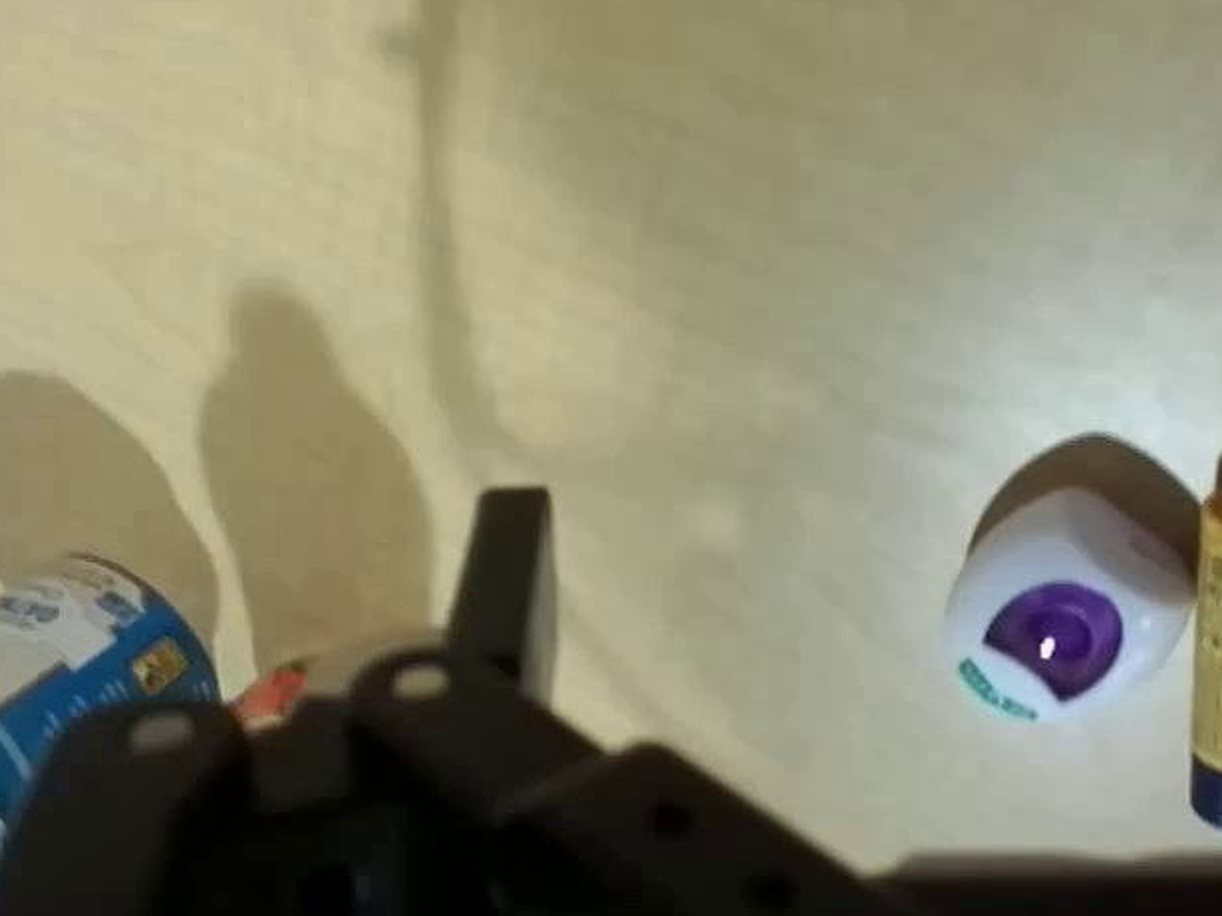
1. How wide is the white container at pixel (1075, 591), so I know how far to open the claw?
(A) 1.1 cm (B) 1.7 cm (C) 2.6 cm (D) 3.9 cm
D
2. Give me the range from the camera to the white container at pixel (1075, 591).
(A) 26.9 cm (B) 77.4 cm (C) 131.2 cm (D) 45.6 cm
A
